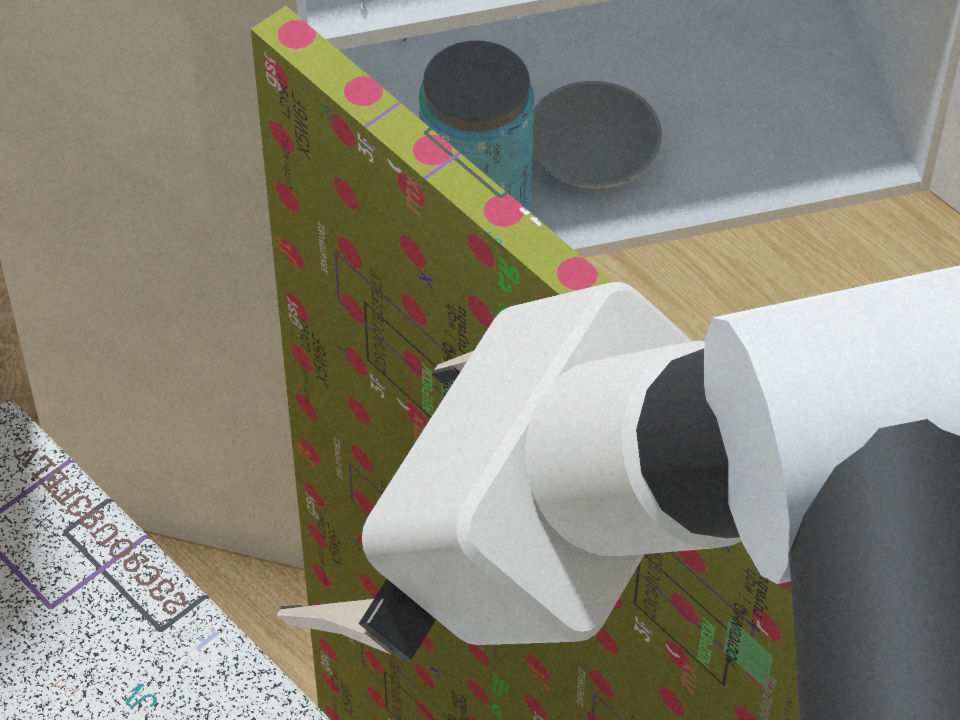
### Could you estimate how far point [611, 347] is from the camera? (in mm)
758 mm

### distance from camera to point [582, 644]? (in mm)
1280 mm

### What's the straight distance from point [503, 36] over to point [385, 608]? (in mm)
1397 mm

